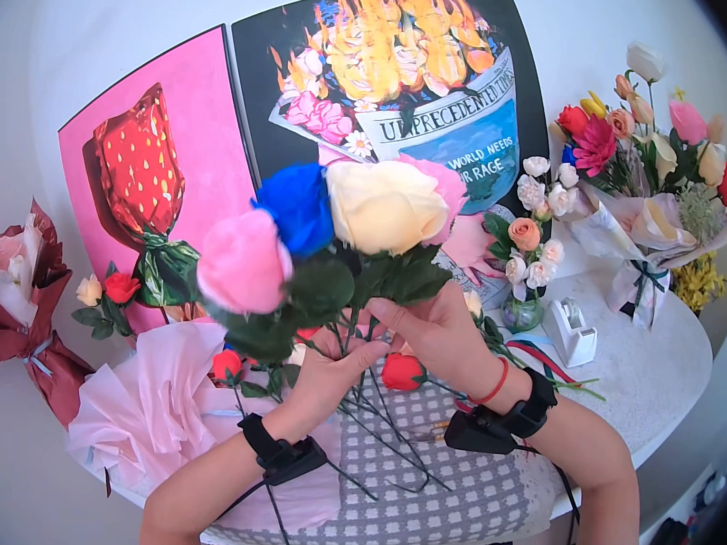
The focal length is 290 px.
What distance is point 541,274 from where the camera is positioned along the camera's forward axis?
14.01 inches

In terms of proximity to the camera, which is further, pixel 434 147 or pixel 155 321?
pixel 155 321

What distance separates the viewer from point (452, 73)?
0.333 meters

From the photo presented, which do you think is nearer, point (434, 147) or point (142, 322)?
point (434, 147)

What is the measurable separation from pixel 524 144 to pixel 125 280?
0.716m

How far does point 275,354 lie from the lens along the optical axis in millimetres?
200

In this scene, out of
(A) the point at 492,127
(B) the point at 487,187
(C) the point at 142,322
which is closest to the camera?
(A) the point at 492,127

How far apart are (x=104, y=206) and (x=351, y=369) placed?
0.550 meters

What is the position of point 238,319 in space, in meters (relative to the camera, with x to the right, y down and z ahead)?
(-0.085, 0.032, 0.185)

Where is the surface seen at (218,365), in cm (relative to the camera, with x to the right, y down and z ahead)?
(-22.1, 14.5, 39.5)

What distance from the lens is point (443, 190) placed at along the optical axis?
0.547ft

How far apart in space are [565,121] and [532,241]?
20.7 cm

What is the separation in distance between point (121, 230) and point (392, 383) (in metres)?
0.548

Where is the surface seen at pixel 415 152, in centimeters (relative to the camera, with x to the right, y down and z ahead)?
(7.5, -17.0, 38.7)

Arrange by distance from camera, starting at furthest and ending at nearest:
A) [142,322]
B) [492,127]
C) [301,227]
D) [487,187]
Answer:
[142,322] > [487,187] > [492,127] > [301,227]

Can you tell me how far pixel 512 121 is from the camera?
1.170 ft

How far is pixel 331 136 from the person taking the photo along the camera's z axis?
37.7 centimetres

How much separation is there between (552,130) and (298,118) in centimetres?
42.1

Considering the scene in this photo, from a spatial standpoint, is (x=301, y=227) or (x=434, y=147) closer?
(x=301, y=227)

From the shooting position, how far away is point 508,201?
40.8 centimetres

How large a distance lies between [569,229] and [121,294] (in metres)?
0.776

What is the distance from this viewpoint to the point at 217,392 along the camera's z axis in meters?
0.382

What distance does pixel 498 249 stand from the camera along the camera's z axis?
0.384m
